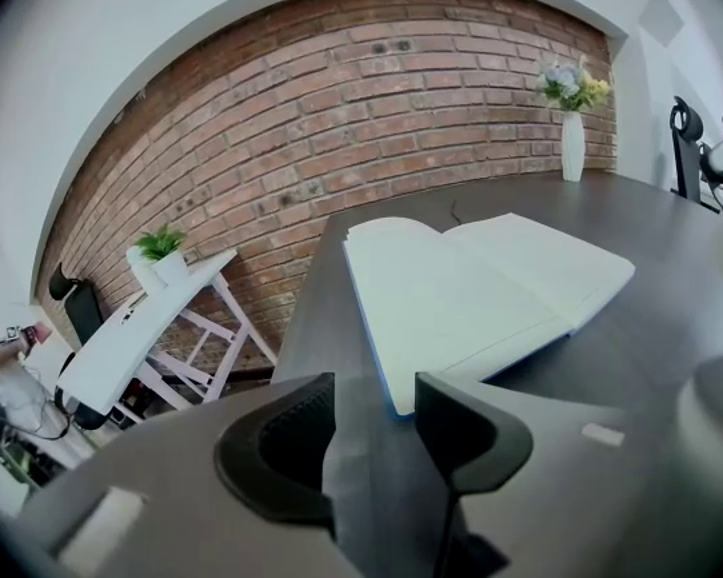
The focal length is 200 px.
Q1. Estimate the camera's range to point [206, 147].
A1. It's roughly 18.0 in from the lens.

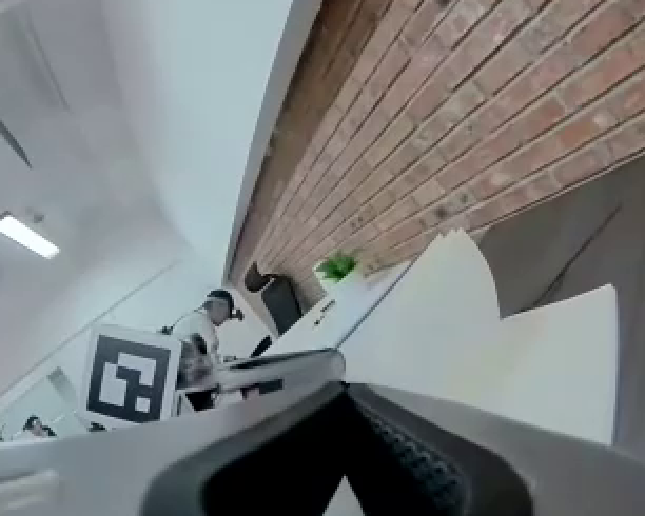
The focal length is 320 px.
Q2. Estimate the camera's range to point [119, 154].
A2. It's roughly 115.7 in from the lens.

